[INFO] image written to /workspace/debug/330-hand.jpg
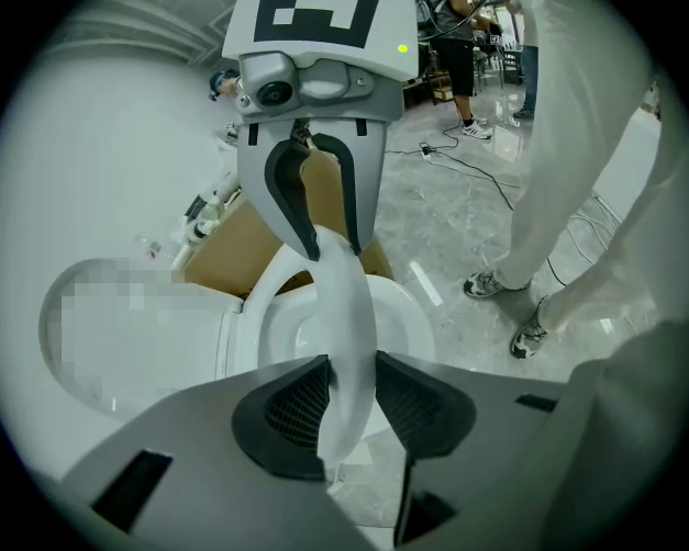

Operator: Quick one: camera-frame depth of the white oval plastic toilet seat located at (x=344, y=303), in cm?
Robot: 11.6
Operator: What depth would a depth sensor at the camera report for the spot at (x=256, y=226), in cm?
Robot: 35.2
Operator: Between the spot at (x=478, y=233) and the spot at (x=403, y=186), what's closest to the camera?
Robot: spot at (x=478, y=233)
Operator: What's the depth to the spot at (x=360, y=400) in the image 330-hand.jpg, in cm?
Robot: 9.2
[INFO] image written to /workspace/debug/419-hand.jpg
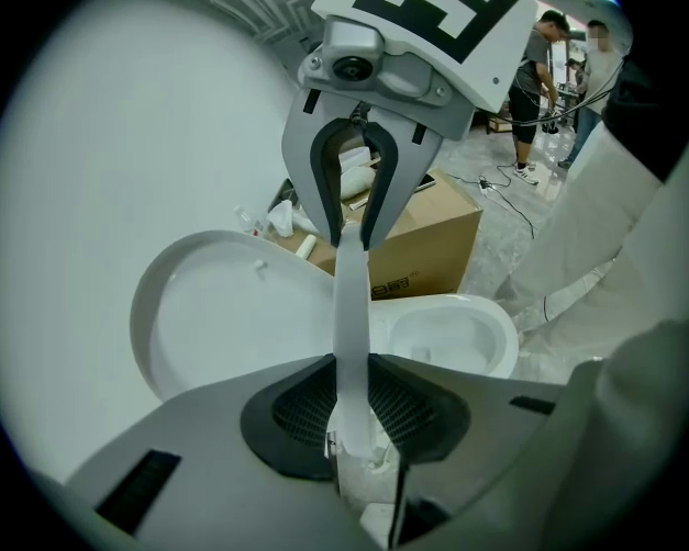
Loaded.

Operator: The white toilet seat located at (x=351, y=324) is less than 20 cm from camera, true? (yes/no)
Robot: yes
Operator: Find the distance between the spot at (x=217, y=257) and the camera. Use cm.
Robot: 25.7
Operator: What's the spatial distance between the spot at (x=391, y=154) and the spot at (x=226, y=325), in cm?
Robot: 32.4
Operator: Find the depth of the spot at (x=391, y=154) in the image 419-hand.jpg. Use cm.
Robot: 9.1
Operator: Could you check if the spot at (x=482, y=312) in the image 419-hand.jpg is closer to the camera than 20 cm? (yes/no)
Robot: no
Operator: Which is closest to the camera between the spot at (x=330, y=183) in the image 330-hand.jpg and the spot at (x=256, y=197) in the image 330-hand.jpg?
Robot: spot at (x=256, y=197) in the image 330-hand.jpg
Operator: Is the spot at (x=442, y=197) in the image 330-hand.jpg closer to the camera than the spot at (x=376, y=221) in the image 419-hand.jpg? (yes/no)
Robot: no
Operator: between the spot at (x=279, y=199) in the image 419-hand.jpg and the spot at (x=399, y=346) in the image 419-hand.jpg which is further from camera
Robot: spot at (x=279, y=199) in the image 419-hand.jpg
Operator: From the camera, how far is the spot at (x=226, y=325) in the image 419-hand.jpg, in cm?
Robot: 24.6
